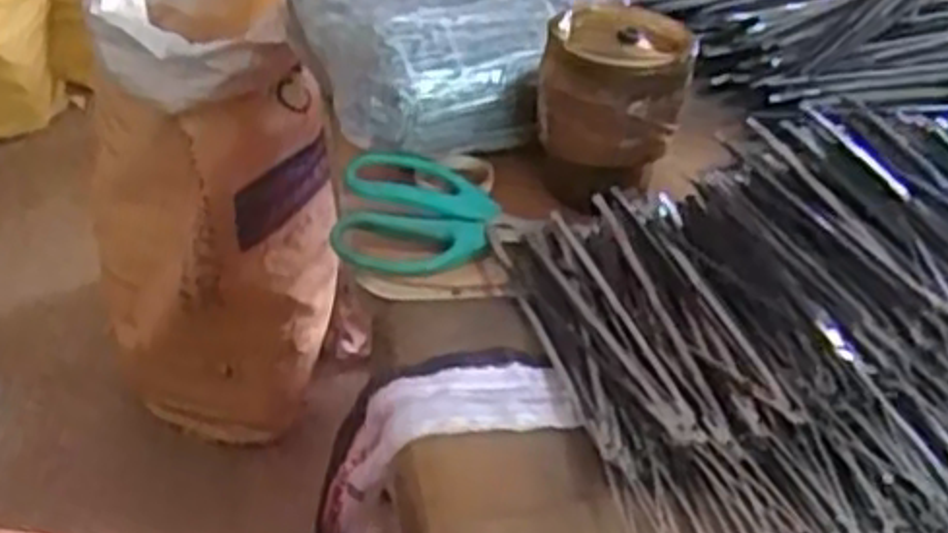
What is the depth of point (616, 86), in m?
0.658
